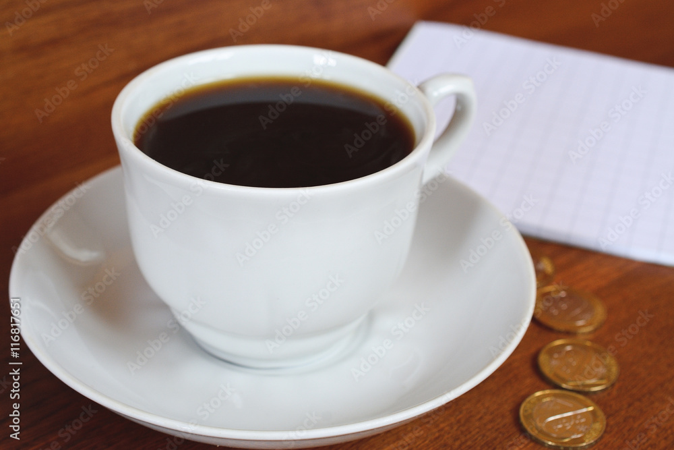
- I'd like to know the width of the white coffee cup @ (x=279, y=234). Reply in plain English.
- 8.7 centimetres wide.
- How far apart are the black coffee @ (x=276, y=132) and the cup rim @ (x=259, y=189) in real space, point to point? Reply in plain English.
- Roughly 5.5 centimetres in a straight line.
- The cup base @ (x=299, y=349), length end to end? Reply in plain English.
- Roughly 4.6 centimetres at its longest.
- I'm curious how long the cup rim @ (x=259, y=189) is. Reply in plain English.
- It's about 8.5 centimetres long.
